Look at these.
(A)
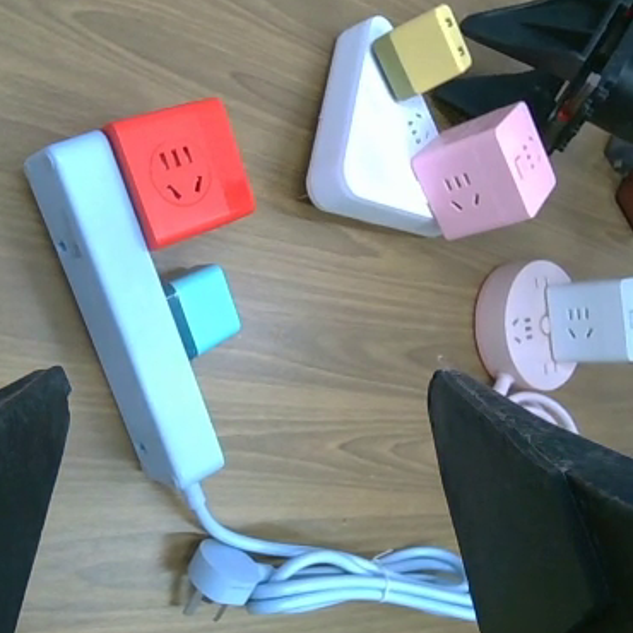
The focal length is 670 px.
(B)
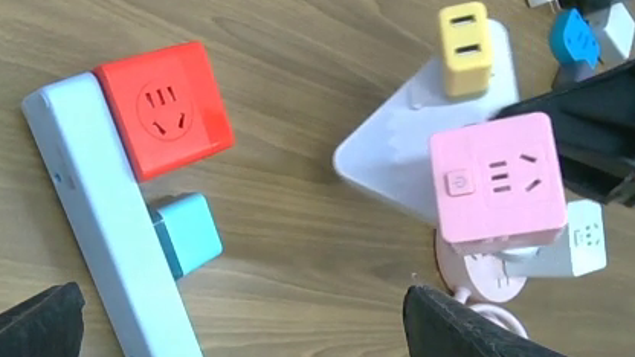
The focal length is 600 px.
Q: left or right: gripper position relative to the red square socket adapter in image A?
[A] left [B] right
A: B
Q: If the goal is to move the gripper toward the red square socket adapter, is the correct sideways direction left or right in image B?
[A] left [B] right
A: A
